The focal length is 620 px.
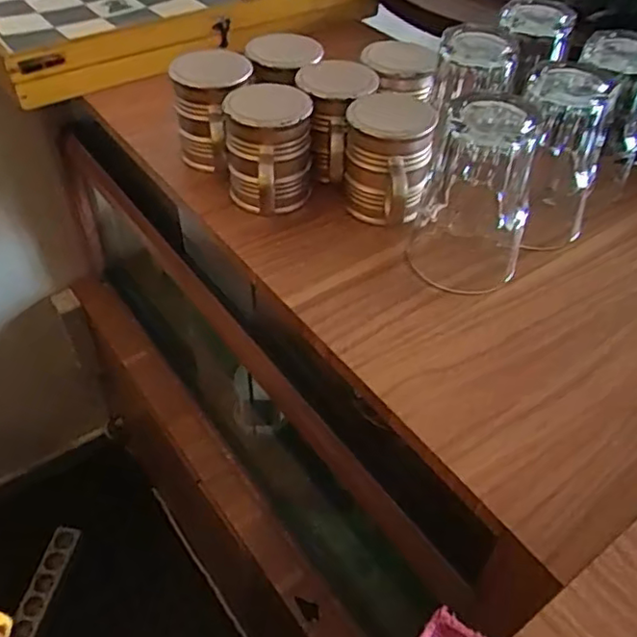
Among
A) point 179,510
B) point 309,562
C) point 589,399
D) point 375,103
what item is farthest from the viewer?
point 179,510

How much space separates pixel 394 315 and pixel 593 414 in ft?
0.49

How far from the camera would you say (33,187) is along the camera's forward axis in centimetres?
92.7

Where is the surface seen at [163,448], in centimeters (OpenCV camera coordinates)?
(-34.8, 29.2, 138.3)

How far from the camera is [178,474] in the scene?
1.35 m

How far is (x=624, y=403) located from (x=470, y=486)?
0.13m

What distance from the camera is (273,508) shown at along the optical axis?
819mm

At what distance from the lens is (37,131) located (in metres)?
0.88

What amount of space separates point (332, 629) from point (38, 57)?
716 millimetres

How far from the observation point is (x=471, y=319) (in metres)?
0.46

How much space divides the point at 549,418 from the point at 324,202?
27.9cm

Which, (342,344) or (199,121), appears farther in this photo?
(199,121)

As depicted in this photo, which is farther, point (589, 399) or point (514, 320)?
point (514, 320)

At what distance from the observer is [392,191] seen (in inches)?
19.71

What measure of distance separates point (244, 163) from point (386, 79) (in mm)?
156

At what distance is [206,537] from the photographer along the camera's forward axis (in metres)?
1.33

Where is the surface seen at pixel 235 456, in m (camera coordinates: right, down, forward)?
(-0.117, 0.194, 0.866)

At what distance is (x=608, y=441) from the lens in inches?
15.46

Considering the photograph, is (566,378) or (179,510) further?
(179,510)

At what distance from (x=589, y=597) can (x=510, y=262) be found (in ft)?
0.88

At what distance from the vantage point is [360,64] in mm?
565

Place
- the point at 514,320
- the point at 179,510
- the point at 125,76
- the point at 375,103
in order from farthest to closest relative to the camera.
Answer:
the point at 179,510 > the point at 125,76 > the point at 375,103 > the point at 514,320

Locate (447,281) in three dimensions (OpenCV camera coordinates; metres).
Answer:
(0.103, -0.029, 0.490)
